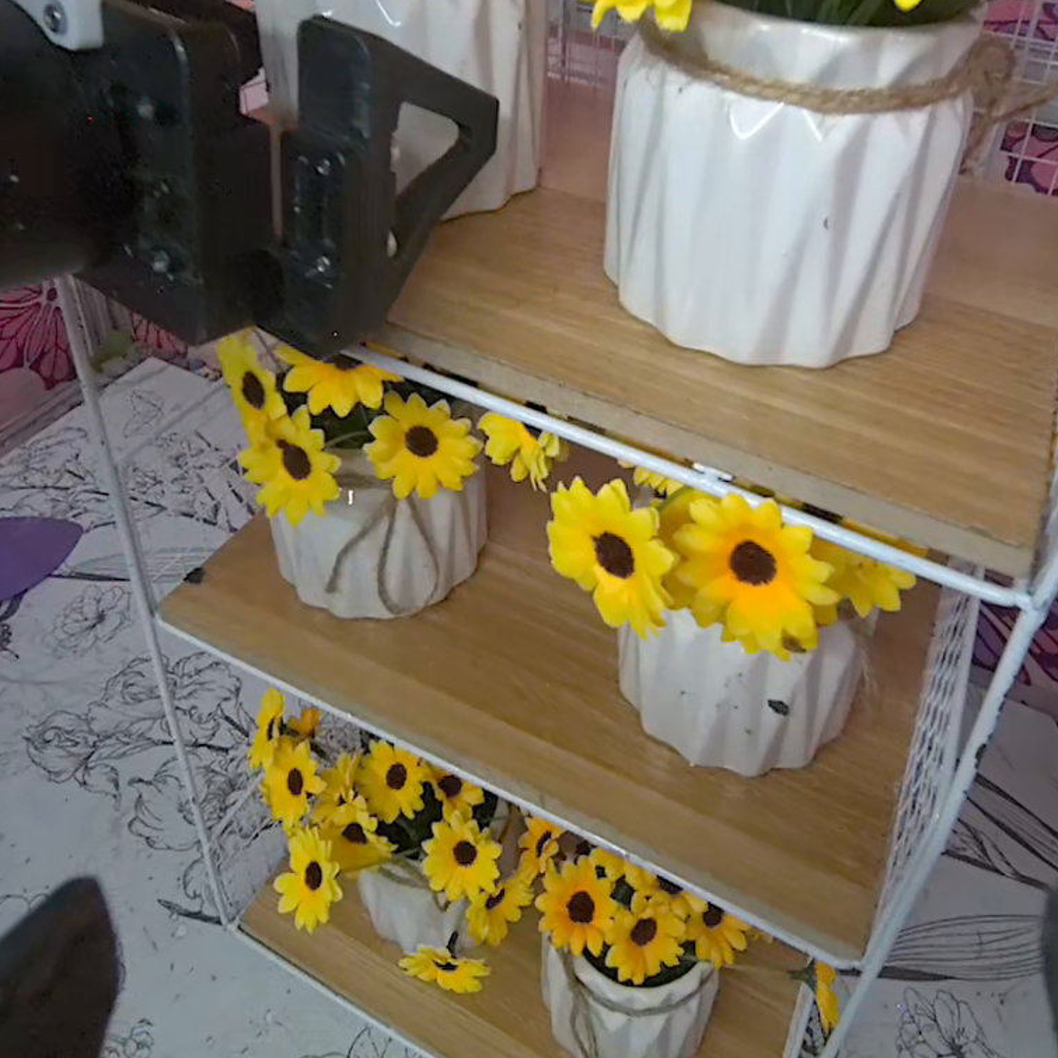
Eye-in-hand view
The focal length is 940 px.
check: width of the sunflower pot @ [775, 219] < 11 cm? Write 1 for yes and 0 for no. 1
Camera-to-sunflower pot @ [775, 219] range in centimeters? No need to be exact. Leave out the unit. 22
